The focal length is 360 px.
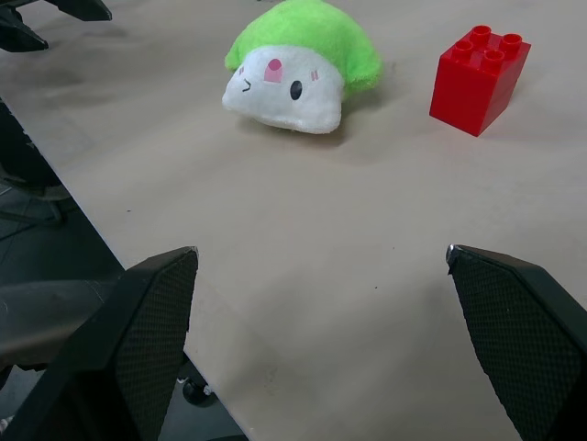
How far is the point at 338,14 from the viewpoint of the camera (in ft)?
0.617

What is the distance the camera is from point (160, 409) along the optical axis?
7.1cm

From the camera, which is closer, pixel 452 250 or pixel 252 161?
pixel 452 250

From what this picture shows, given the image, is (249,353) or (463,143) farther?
(463,143)

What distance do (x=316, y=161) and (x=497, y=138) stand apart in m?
0.093

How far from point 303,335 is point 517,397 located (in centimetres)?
8.1

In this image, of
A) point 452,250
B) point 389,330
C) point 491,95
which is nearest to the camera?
point 452,250

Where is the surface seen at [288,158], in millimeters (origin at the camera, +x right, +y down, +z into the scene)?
(0, -33, 196)

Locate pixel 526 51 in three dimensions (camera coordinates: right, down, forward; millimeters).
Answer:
(116, -82, 175)

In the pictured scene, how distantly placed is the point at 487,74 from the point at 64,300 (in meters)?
0.446

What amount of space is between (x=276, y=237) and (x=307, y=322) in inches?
1.73

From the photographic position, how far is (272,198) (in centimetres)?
18.3

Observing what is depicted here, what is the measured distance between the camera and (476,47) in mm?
176

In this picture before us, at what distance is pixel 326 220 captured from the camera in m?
0.171

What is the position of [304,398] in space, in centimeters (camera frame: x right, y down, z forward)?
(0.5, 6.4, 12.9)

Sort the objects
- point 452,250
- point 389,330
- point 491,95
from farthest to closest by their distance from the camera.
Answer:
point 491,95
point 389,330
point 452,250

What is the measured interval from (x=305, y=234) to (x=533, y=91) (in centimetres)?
15.0

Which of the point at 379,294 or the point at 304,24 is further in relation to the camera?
the point at 304,24

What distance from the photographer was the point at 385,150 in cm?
19.0

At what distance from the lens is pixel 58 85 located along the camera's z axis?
28.9 cm

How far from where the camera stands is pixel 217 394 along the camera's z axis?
13.7cm

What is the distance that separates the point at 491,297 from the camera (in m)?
0.082

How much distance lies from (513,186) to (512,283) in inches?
4.36
